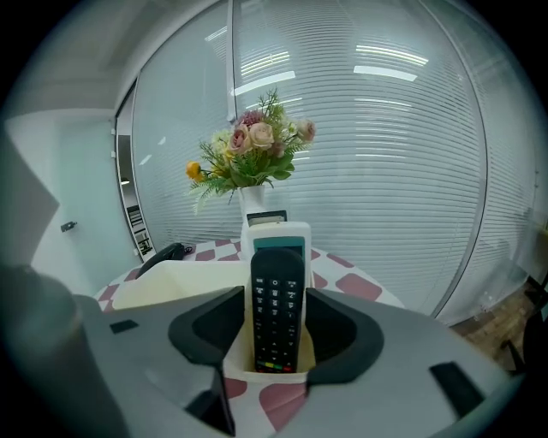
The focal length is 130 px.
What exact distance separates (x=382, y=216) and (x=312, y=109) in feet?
1.321

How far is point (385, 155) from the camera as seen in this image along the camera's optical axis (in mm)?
289

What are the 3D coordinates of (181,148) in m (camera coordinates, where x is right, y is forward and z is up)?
(-0.460, 0.514, 0.376)

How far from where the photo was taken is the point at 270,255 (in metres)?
0.095

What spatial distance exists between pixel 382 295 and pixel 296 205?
1.153 ft

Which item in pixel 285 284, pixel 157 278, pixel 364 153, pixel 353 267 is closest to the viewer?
pixel 285 284

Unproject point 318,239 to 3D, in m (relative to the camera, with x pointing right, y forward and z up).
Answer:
(0.165, 0.461, -0.061)

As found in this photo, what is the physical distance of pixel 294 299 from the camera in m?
0.087

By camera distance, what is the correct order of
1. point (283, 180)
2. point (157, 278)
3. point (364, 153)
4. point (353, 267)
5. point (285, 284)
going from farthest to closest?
point (283, 180) → point (364, 153) → point (353, 267) → point (157, 278) → point (285, 284)

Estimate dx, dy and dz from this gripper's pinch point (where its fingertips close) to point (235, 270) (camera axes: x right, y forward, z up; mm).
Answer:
(-47, 68, -14)

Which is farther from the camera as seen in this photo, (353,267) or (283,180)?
(283,180)

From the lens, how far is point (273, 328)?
8.7cm

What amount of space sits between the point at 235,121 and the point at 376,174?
1.662 ft

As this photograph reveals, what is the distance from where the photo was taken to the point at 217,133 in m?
0.245

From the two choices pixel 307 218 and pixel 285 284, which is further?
pixel 307 218

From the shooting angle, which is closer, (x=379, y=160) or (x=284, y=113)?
(x=284, y=113)

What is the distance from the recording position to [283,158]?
0.776ft

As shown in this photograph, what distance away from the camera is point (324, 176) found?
15.09 inches

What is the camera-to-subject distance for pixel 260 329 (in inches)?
3.52

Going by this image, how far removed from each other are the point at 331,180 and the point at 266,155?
256mm

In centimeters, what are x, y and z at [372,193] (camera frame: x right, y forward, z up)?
(30.7, 34.2, 9.3)

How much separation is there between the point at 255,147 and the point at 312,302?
197mm

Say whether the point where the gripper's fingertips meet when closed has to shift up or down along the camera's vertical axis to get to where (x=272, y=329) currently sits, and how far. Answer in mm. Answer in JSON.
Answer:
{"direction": "down", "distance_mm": 33}

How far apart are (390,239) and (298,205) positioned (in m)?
0.351

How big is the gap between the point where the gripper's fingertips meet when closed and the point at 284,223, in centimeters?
5.7

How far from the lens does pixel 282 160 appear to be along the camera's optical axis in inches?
9.30

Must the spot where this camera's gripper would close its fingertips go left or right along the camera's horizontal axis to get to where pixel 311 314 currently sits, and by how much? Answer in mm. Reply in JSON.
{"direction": "right", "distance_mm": 34}
